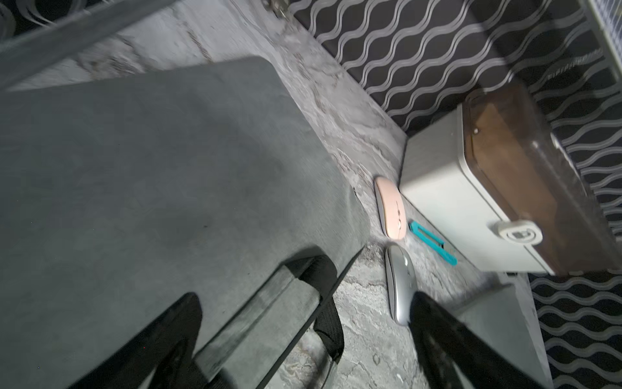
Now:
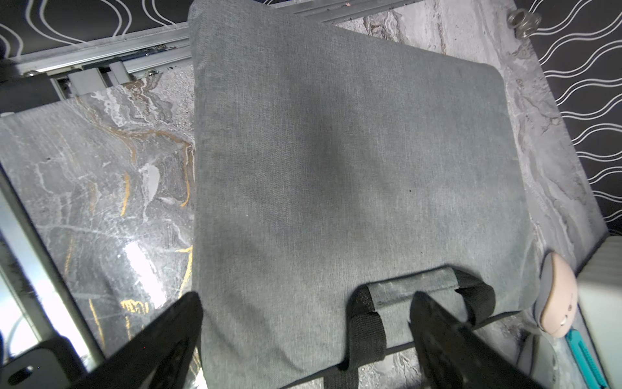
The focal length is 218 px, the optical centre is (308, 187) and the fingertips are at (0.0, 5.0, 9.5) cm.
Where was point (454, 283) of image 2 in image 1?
[290, 278]
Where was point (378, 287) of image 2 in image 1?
[210, 348]
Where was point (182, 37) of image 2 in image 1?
out of view
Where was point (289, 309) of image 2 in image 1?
out of view
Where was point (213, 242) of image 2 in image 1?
out of view
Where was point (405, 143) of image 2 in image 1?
[177, 181]
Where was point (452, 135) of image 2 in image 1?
[234, 143]
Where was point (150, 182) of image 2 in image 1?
out of view
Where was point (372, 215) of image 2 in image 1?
[165, 285]
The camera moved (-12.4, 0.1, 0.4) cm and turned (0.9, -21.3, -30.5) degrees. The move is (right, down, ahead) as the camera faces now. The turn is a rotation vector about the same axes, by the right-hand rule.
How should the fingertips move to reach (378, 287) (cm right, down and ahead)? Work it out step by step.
Match in image 1: (210, 348)
Lens distortion: small
Corrected for the turn = (210, 348) rotated by (-0.9, 21.3, 30.5) degrees = (235, 287)
Shift in x = 235 − 378 = -143 px
Pixels from centre = 235 − 308 = -73 px
Depth = (focal length × move right − pixels from centre × move ahead) / shift = (218 × (-12.4) − (-73) × 0.4) / (-143) = (-2703.2 − (-29.2)) / (-143) = -2674 / (-143) = 18.7 cm
Right of the camera ≈ 6.1 cm
Down from the camera ≈ 8.0 cm
From the fingertips = (right, down, depth) − fingertips = (6.1, 8.0, 18.7) − (0.0, 5.0, 9.5) = (6.1, 3.0, 9.2) cm
Between the fingers? no
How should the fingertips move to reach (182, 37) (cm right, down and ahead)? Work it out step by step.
Match in image 1: out of view, so can't triangulate
Estimated depth ≈ 21.7 cm
Right of the camera ≈ -12.5 cm
Down from the camera ≈ -14.0 cm
From the fingertips = (right, down, depth) − fingertips = (-12.5, -14.0, 21.7) − (0.0, 5.0, 9.5) = (-12.5, -19.0, 12.2) cm
Between the fingers? no
